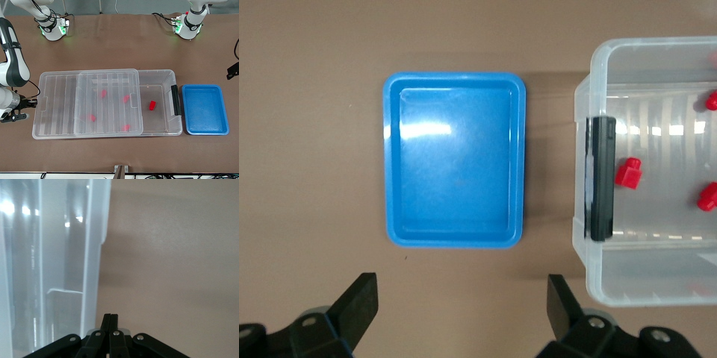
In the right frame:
sensor-to-blue tray at 455,168 distance: 57.5 cm.
pixel 665,76 observed depth: 50.4 cm.
sensor-to-pixel 316,251 distance: 59.7 cm.
depth reading for pixel 531,215: 58.7 cm.
straight-line distance pixel 316,251 to the blue tray at 455,168: 33.8 cm.
viewer distance to pixel 352,188: 58.1 cm.
estimated depth of pixel 247,212: 58.6 cm.
est. distance pixel 247,212 to pixel 531,215: 57.9 cm.
